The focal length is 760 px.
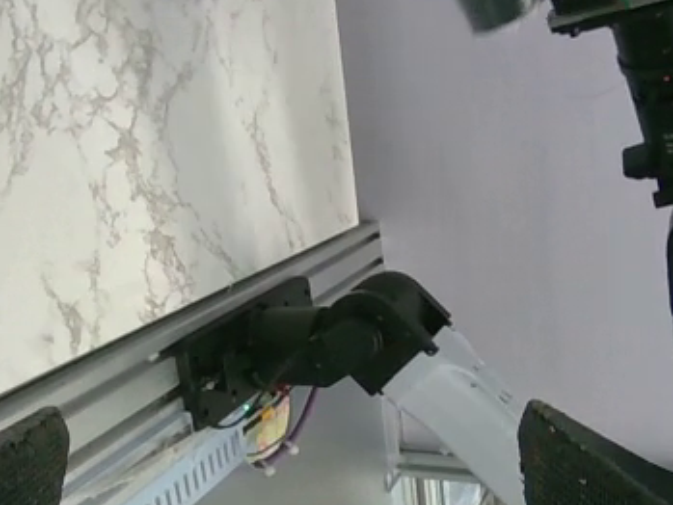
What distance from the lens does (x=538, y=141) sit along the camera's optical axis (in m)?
0.783

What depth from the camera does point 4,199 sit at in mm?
389

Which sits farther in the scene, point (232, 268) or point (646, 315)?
point (646, 315)

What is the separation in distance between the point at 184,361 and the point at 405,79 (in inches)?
17.24

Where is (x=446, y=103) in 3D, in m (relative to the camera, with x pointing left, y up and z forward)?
(-0.113, 0.153, 0.810)

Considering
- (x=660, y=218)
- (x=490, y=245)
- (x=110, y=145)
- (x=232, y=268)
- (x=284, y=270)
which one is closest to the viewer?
(x=110, y=145)

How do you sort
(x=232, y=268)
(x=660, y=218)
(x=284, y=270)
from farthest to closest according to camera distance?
(x=660, y=218)
(x=284, y=270)
(x=232, y=268)

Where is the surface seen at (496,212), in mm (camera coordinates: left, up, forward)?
(-168, 40, 815)

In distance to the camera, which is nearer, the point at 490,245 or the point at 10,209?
the point at 10,209

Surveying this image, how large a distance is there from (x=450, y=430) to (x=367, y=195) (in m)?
0.394

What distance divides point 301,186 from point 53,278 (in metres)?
0.324

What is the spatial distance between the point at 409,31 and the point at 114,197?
0.444 meters

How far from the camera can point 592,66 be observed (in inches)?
29.48

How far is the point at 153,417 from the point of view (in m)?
0.489

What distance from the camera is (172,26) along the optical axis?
0.534 m

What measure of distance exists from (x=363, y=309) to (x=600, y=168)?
35.8 cm

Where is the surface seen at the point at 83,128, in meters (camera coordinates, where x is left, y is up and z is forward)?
(0.149, 0.073, 0.447)

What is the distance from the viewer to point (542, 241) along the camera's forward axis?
2.629 feet

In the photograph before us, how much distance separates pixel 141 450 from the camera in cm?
47.1

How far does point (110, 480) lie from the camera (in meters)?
0.442

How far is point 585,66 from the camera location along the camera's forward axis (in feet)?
2.464

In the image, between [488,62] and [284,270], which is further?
[488,62]

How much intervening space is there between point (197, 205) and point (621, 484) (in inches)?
18.69
